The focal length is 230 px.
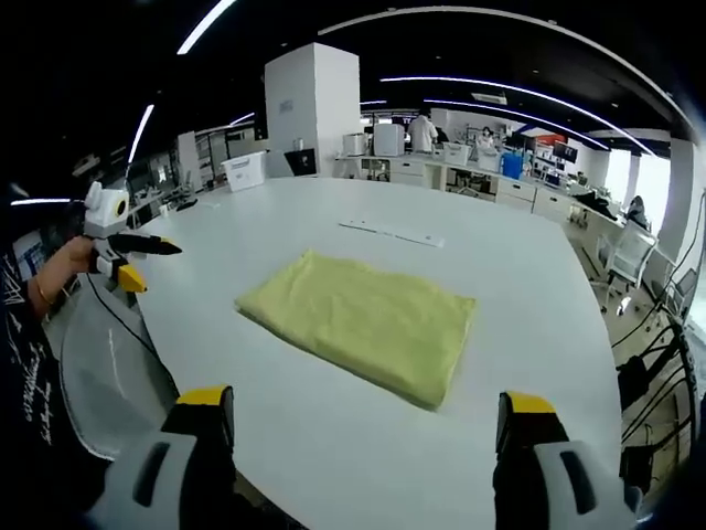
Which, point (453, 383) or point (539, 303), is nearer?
point (453, 383)

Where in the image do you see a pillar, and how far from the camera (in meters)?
(312, 110), 2.241 meters

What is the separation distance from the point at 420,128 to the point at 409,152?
5.130ft

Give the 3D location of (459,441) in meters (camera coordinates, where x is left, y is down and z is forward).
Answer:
(-0.102, 0.167, 0.190)

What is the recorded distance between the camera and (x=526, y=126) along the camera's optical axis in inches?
158.66

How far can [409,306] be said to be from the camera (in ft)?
1.188

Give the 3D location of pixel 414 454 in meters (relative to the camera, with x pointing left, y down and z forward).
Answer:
(-0.052, 0.172, 0.184)

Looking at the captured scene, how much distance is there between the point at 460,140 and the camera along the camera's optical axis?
5059 millimetres

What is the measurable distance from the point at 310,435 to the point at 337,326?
0.165m

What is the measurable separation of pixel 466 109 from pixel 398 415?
7256mm

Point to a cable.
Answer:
[124, 328]

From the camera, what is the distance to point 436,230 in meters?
0.616

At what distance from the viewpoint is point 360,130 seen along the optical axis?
2956mm

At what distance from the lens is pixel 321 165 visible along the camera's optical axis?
2.643 metres

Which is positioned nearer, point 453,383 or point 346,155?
point 453,383

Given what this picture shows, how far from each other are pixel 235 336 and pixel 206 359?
0.062m

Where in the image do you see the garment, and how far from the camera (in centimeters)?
(364, 324), 33.8 centimeters

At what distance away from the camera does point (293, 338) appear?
12.43 inches

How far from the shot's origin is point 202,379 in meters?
0.250

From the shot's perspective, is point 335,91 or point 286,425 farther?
point 335,91
